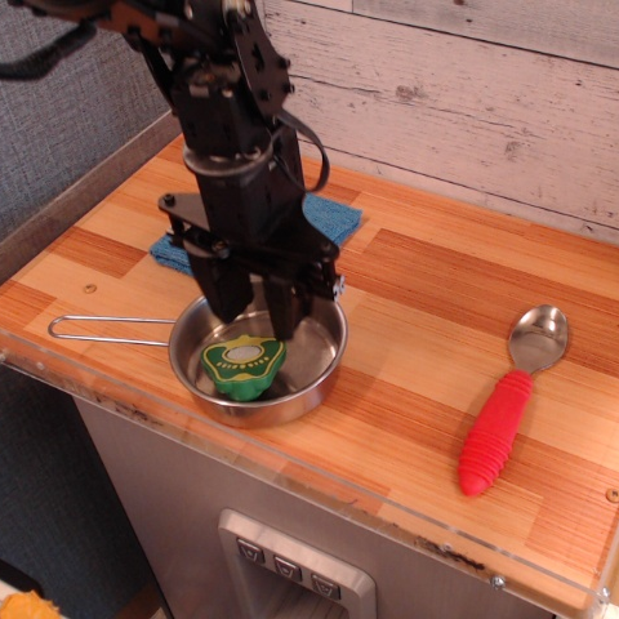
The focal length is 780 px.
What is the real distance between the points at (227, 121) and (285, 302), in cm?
9.4
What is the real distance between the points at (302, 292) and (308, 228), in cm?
3.3
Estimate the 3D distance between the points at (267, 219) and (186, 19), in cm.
11.8
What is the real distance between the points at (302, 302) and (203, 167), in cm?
10.1
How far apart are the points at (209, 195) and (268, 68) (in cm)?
6.5
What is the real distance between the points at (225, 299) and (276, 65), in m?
0.133
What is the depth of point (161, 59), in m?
0.321
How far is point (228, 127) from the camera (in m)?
0.324
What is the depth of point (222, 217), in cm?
36.3
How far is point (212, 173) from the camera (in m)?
0.333
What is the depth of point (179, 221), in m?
0.402
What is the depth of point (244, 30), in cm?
29.8
